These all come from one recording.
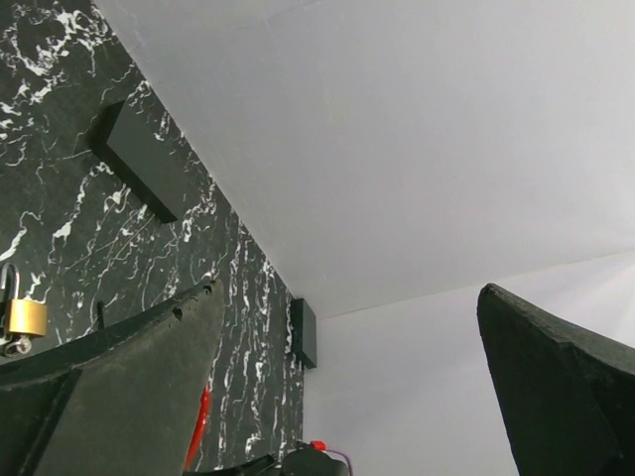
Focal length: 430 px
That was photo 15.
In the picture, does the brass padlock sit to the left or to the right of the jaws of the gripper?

left

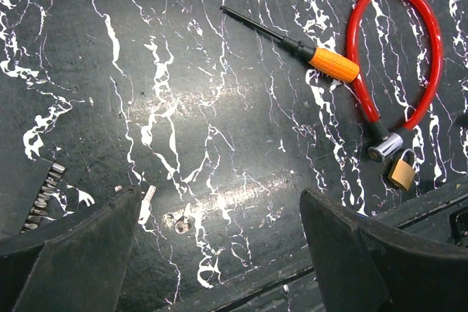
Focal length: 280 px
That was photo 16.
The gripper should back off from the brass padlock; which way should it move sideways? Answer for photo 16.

left

